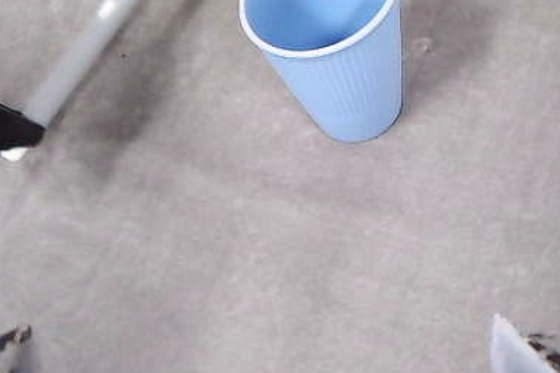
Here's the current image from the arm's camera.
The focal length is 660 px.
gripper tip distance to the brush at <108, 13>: 442 millimetres.
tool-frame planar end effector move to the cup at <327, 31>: Right: 35 millimetres, up: 31 millimetres.
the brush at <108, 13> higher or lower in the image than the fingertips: Higher.
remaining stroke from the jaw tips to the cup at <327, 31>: 305 millimetres.
